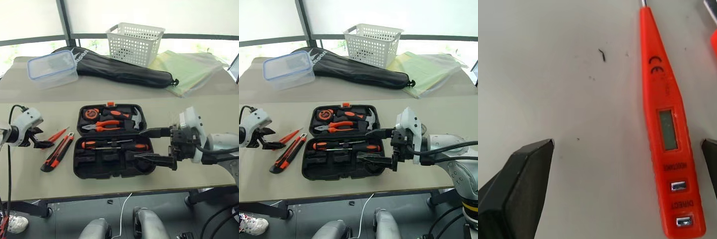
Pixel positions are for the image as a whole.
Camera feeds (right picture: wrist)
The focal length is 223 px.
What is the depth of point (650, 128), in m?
0.097
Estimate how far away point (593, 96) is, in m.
0.104
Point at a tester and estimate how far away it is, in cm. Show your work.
Pixel: (667, 129)
Edges: (646, 123), (685, 116)
Apparent size = sqrt((685 - 646)^2 + (123 - 116)^2) = 40 px
Real size ≈ 1.7 cm
Distance from the camera = focal length * real size / apparent size = 223 * 1.7 / 40 = 9.5 cm
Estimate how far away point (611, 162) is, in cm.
10.1
